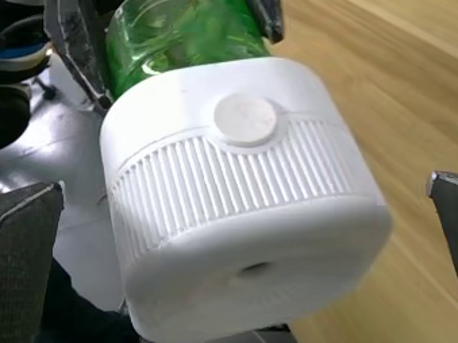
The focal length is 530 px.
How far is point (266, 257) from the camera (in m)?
0.10
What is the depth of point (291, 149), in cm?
10.3
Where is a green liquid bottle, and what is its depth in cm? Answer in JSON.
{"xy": [181, 22], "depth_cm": 14.8}
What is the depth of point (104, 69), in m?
0.16
